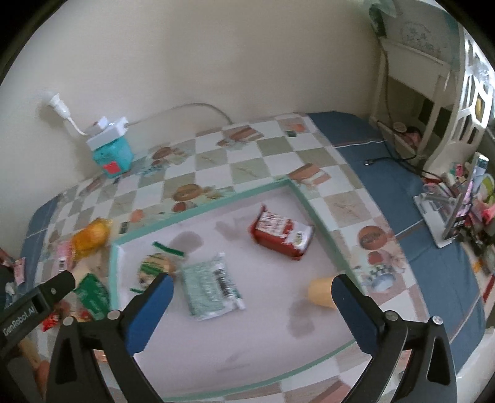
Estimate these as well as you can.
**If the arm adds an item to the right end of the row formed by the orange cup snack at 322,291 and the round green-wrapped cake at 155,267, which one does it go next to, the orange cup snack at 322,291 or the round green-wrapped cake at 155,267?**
the orange cup snack

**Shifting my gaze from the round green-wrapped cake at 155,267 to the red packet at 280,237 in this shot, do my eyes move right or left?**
right

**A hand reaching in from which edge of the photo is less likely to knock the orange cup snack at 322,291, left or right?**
left

